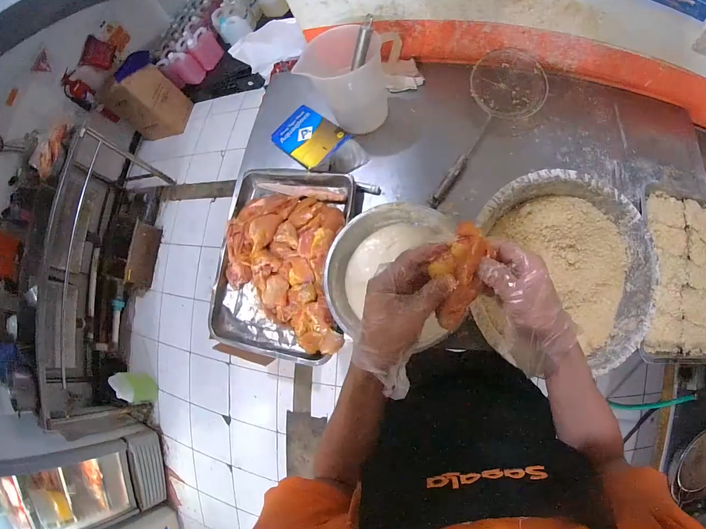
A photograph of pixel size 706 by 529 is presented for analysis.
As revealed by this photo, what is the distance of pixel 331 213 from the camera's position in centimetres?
64.2

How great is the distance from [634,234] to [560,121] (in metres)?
0.33

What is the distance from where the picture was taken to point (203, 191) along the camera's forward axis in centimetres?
188.7

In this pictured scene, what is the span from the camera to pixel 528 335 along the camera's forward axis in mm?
307

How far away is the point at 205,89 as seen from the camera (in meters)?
1.98

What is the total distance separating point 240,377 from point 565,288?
156.9 centimetres

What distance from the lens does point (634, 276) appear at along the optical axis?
43.2 cm

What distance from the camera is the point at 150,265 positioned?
1908mm

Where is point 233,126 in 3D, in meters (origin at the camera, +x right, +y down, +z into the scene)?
(-0.786, -0.845, 1.883)

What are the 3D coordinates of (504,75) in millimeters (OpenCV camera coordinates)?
(322, -433, 609)

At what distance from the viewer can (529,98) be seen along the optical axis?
1.964ft

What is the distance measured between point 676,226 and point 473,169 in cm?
47.7

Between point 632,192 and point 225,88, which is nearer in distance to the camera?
point 632,192

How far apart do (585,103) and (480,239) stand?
597 millimetres

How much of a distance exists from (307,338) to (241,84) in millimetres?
1943

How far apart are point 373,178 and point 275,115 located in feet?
1.03

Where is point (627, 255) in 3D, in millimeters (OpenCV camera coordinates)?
(484, -15, 449)

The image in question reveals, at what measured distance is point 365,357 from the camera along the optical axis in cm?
33.9

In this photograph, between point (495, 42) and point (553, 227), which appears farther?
point (495, 42)

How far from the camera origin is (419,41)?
63.0 cm
